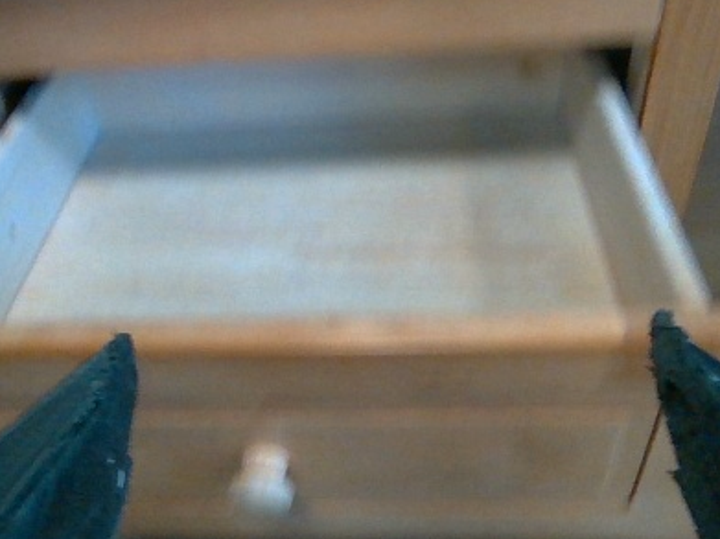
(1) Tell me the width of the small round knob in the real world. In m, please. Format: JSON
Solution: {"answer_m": 0.023}
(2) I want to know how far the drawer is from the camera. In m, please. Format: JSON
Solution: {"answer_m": 0.275}
